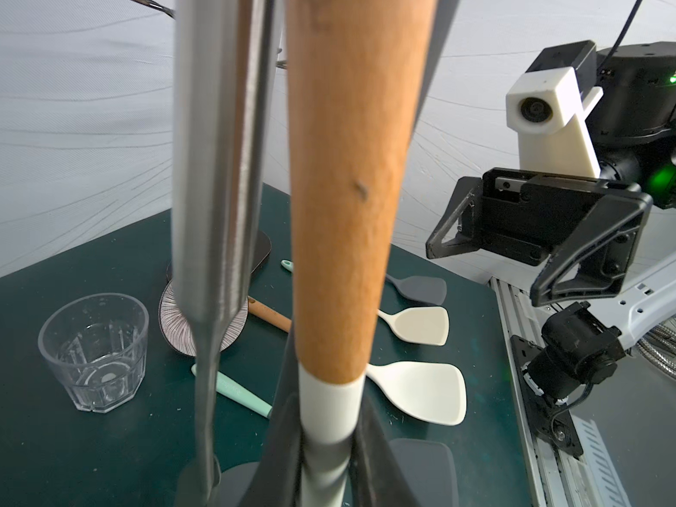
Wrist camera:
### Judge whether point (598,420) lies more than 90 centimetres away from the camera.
no

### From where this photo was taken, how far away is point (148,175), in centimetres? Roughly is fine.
roughly 54 centimetres

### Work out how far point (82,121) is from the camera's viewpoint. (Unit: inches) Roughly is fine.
roughly 16 inches

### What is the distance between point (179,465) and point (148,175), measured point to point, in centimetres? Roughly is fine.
roughly 47 centimetres

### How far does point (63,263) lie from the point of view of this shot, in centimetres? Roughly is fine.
roughly 41 centimetres

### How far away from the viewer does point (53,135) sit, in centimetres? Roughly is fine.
roughly 37 centimetres

